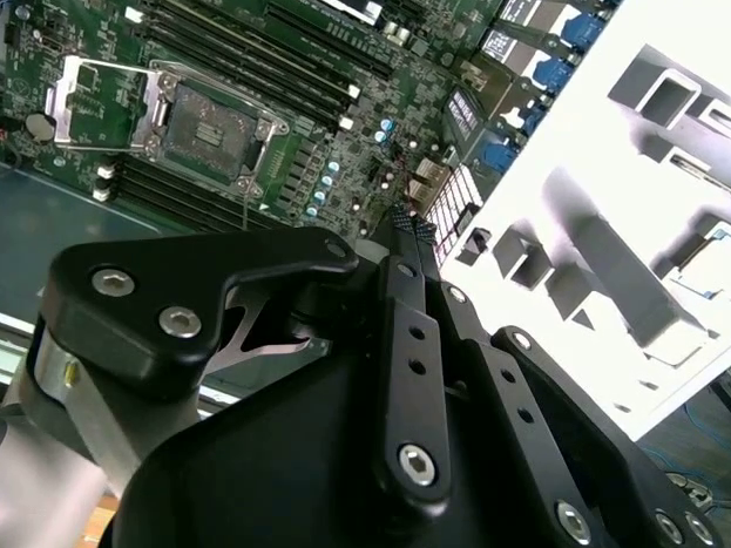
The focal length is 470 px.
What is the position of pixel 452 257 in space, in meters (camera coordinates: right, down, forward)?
(0.040, -0.008, 0.218)

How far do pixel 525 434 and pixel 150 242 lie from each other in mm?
75

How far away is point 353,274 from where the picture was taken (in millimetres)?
115

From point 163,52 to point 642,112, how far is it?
1.094 ft

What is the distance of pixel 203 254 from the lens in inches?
3.56

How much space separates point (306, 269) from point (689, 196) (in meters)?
0.385

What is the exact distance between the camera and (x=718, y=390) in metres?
1.114

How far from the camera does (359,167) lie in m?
0.350

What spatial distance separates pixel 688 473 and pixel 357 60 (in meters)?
2.202

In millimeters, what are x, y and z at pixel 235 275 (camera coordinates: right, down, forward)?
(-25, 0, 89)

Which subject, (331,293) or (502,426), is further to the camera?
(331,293)

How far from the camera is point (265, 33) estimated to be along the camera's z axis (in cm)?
30.2

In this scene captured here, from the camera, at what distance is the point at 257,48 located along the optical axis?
0.307 metres

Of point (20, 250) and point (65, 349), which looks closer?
point (65, 349)

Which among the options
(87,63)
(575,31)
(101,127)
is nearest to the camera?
(575,31)

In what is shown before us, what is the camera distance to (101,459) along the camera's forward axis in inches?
2.83

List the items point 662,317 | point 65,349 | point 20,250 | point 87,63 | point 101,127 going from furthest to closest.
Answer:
point 20,250, point 101,127, point 87,63, point 662,317, point 65,349

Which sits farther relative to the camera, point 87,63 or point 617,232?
point 617,232

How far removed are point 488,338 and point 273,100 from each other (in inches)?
10.52

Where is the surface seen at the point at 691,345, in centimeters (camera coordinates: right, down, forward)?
(19.1, 4.2, 27.1)

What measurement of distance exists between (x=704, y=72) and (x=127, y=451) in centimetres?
40.4

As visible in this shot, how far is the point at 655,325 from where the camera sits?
0.902ft

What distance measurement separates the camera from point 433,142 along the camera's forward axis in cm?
33.8
